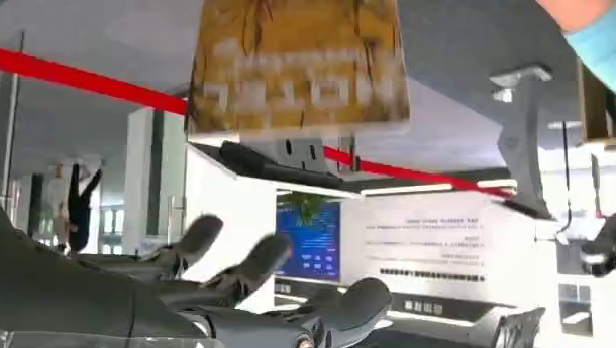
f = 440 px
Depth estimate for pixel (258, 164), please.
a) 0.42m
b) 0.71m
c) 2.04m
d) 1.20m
d) 1.20m
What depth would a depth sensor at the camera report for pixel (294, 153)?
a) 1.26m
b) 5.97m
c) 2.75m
a) 1.26m
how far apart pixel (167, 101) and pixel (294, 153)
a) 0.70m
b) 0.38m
b) 0.38m
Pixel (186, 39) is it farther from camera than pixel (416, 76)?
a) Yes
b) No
b) No
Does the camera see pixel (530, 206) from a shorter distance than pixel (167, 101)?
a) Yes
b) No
b) No
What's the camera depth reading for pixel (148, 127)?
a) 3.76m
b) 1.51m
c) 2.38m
a) 3.76m
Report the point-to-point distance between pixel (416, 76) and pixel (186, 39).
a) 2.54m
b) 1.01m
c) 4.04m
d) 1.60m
d) 1.60m
